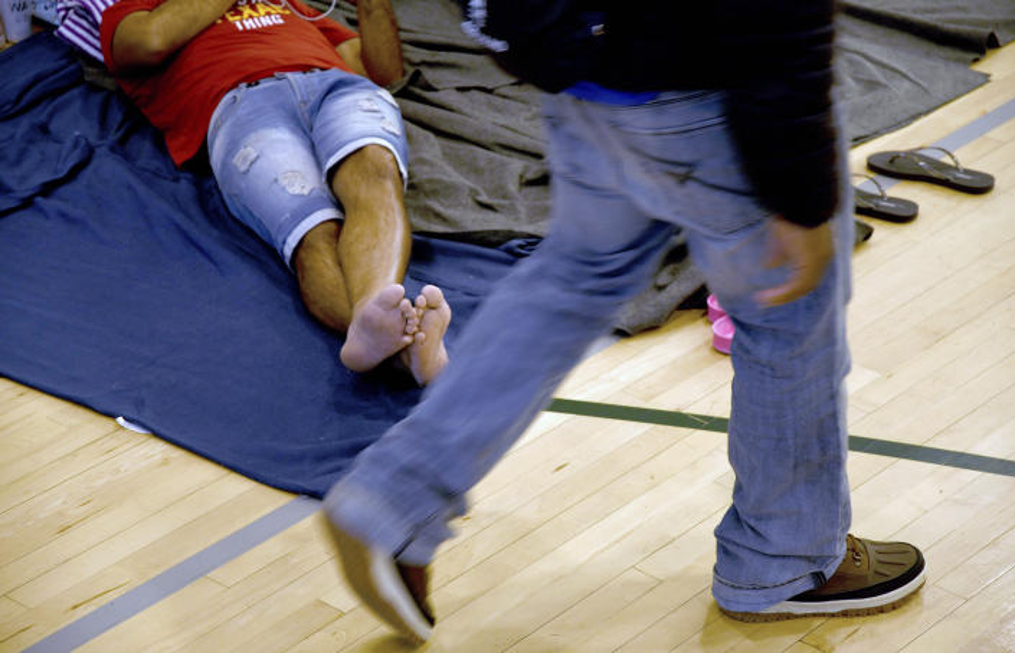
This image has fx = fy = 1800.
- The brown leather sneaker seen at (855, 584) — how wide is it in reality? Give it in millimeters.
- Around 111 millimeters, I'd say.
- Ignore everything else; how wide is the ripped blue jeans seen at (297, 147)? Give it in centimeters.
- I'd estimate 37.0 centimeters.
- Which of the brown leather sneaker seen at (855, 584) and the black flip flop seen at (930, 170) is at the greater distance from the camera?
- The more distant is the black flip flop.
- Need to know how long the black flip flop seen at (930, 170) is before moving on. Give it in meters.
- 0.265 meters or so.
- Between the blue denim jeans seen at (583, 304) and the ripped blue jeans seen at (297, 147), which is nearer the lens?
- Looks like the blue denim jeans.
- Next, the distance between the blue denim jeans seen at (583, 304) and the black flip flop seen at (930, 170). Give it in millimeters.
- It's about 1633 millimeters.
